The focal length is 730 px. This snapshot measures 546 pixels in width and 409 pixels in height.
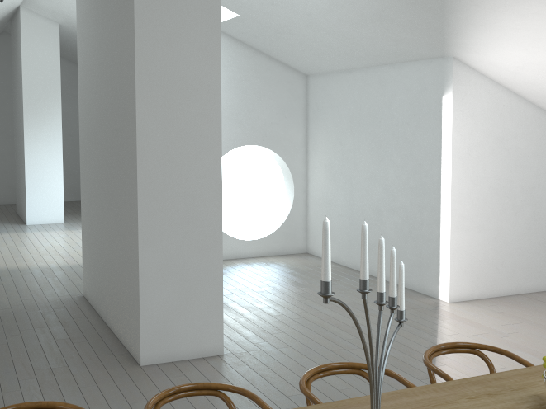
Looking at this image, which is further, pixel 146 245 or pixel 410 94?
pixel 410 94

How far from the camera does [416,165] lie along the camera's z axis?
8.28 m

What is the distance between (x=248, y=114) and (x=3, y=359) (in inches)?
209

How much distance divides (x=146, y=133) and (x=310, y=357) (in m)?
2.26

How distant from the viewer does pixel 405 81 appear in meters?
8.39

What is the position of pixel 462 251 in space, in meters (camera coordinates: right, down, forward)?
(2.04, 0.50, 7.89)

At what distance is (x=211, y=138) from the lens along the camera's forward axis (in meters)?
5.91

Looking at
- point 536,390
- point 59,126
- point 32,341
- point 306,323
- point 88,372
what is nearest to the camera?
point 536,390

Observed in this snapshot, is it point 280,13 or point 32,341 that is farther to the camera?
point 280,13

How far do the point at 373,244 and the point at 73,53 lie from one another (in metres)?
10.1

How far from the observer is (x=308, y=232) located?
35.6 feet

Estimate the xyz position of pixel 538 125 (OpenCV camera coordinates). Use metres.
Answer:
(2.95, -0.88, 8.15)

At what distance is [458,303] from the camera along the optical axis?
7.87 metres

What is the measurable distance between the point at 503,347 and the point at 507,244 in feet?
6.77

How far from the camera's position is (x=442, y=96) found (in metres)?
7.79

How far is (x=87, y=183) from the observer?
770 centimetres

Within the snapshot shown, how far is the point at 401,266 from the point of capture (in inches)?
107

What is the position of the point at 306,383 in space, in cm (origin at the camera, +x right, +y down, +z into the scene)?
(16, 86, 354)

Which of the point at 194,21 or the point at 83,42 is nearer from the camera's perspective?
the point at 194,21

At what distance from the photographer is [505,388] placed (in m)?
3.13

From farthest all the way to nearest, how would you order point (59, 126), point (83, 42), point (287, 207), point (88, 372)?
1. point (59, 126)
2. point (287, 207)
3. point (83, 42)
4. point (88, 372)

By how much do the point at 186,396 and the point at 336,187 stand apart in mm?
6845

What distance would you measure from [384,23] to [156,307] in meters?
3.71
